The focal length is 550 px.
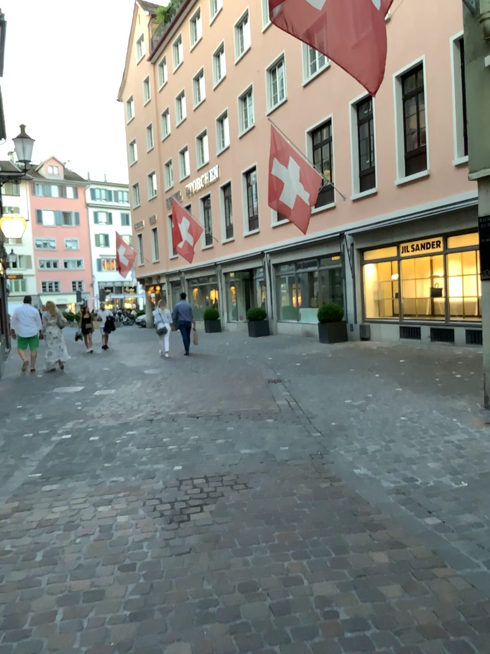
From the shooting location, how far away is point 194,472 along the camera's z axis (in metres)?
4.23

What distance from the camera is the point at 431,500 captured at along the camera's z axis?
3467 millimetres

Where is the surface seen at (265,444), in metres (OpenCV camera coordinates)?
(0.19, 1.12, 4.95)

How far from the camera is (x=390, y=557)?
2742 mm

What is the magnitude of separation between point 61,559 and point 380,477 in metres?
2.22

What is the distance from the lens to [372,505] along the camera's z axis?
11.3ft

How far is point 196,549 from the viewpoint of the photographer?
9.53 ft

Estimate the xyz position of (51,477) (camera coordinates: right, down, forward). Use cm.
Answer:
(-151, 123, 428)

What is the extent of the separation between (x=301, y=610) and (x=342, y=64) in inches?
168

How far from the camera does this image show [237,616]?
7.47ft

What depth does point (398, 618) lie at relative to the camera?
7.27 feet

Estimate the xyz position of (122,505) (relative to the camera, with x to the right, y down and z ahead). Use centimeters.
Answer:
(-80, 122, 359)

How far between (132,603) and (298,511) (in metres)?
1.27

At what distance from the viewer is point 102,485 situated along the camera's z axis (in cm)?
402

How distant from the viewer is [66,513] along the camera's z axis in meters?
3.52
